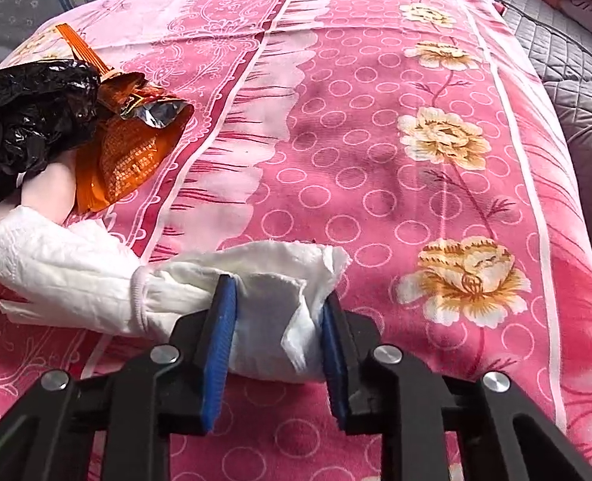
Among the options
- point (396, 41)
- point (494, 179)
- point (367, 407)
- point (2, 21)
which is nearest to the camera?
point (367, 407)

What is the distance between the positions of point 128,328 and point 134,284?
0.016 meters

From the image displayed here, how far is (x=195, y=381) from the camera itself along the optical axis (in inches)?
2.89

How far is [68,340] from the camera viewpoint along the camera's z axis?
5.46 inches

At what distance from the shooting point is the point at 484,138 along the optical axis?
0.565 feet

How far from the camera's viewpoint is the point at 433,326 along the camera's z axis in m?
0.118

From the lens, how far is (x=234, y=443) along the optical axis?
109mm

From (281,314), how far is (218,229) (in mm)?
74

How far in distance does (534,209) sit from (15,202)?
0.274 meters

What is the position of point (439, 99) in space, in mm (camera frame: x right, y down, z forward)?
(85, -79, 191)

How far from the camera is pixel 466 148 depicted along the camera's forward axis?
0.168 metres

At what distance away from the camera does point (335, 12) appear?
0.279 meters

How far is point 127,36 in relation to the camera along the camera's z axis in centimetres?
33.4

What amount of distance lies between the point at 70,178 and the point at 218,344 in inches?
6.59

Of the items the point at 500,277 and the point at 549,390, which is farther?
the point at 500,277

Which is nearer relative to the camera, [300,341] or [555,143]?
[300,341]

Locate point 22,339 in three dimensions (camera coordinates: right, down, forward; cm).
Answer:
(-13.4, 5.5, 14.1)

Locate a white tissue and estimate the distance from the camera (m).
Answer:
(271,311), 0.105 m
